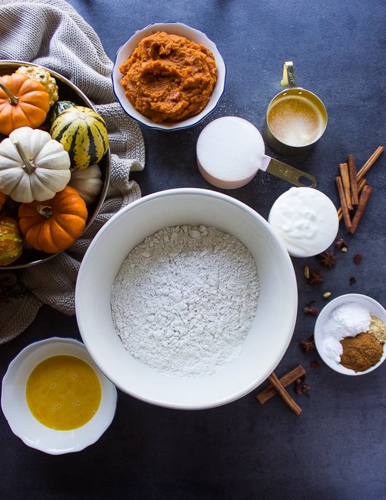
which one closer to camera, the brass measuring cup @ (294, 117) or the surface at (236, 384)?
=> Of the brass measuring cup @ (294, 117) and the surface at (236, 384), the one in front from the camera's view is the surface at (236, 384).
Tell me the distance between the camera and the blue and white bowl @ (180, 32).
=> The depth of the blue and white bowl @ (180, 32) is 77.5 centimeters.
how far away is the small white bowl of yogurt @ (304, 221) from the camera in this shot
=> Measured from the camera, the small white bowl of yogurt @ (304, 221) is 76.4 centimeters away.
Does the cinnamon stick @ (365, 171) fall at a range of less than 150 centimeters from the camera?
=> Yep.
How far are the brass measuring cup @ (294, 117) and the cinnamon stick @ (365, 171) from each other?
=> The segment joining the brass measuring cup @ (294, 117) and the cinnamon stick @ (365, 171) has a length of 11.3 centimeters.
